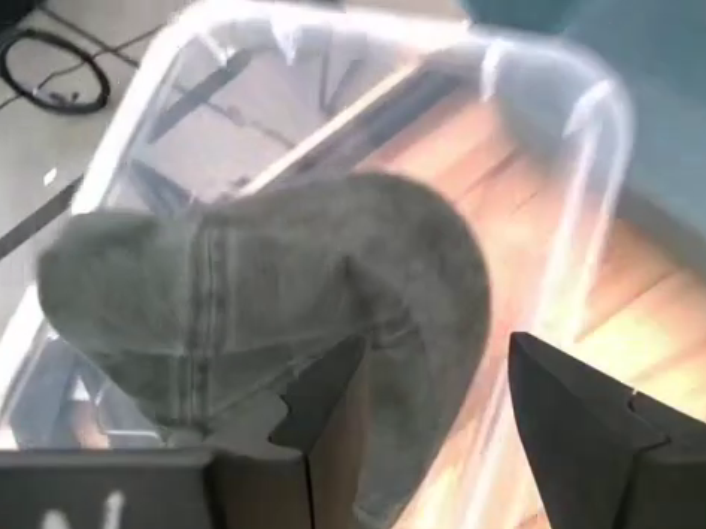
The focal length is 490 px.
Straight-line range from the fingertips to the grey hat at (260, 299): 61 mm.
